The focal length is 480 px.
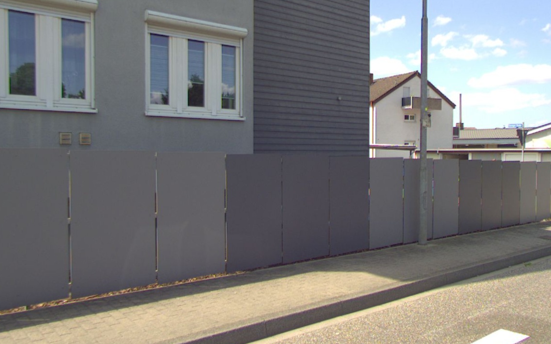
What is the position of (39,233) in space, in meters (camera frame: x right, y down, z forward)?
(-2.19, 0.55, 4.50)

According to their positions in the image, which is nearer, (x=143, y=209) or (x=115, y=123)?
(x=143, y=209)

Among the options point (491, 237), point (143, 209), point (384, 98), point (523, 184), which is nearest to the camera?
point (143, 209)

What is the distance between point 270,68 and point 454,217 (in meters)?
4.63

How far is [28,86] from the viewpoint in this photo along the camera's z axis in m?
6.37

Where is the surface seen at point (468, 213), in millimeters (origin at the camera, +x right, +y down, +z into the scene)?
(3807, 793, 9438)

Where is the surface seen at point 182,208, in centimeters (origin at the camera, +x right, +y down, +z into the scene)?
(-105, 39, 546)

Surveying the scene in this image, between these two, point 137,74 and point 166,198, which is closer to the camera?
point 166,198

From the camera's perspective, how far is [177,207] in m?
5.40

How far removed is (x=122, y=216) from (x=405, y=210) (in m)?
4.89

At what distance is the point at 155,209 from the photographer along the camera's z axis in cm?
524

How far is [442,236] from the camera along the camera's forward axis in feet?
29.1

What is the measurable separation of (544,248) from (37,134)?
8.10 meters

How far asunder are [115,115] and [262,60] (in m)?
3.91

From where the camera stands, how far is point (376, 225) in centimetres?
763

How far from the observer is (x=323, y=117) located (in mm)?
10988

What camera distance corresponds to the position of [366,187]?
7.46 meters

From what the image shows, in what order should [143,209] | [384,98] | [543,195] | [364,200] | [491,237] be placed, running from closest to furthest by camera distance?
[143,209] < [364,200] < [491,237] < [543,195] < [384,98]

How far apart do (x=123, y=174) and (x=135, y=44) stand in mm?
2723

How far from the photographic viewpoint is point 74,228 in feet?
15.5

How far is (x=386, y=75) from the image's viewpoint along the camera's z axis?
54754mm

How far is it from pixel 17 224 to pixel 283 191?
316cm

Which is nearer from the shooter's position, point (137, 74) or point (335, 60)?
point (137, 74)
